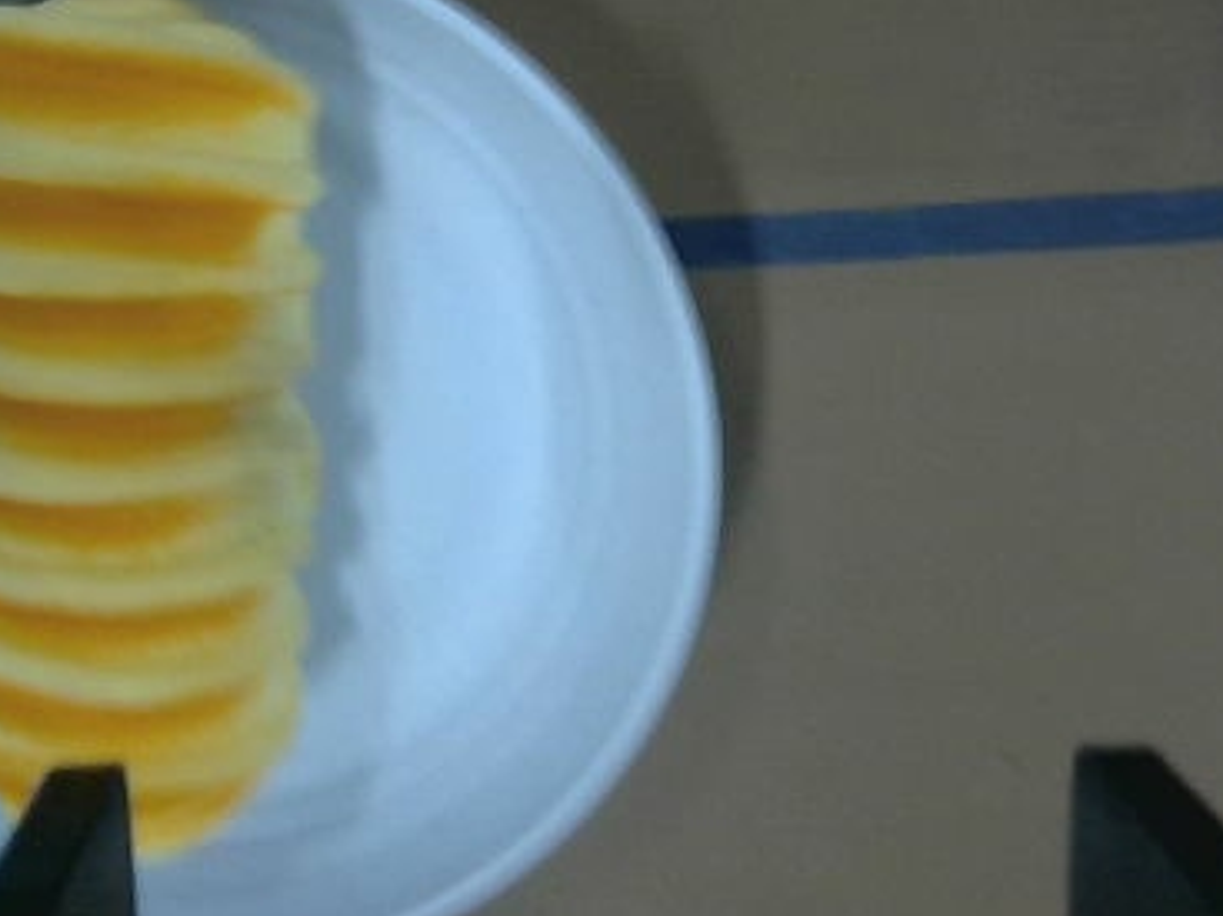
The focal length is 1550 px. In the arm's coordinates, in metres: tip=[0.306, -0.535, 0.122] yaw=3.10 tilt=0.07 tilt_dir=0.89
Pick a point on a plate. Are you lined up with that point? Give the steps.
Plate: at (511, 391)
Spot straight below the gripper: (571, 432)
Error right in the image ≈ -0.011 m
Error up in the image ≈ 0.008 m
Image right, in the arm's axes = (cos(yaw), sin(yaw)) = (cos(3.10), sin(3.10)) = (-0.999, 0.042)
Image up, in the arm's axes = (-sin(yaw), cos(yaw)) = (-0.042, -0.999)
Move = error right × image right + error up × image up = -0.011 × (-0.999, 0.042) + 0.008 × (-0.042, -0.999) = (0.011, -0.008) m
Target = tip + move = (0.306, -0.535) + (0.011, -0.008) = (0.317, -0.543) m
Distance to move = √(0.011² + (-0.008)²) = 0.014 m
Lined up (within 0.02 m)? 0.014 < 0.02, so yes
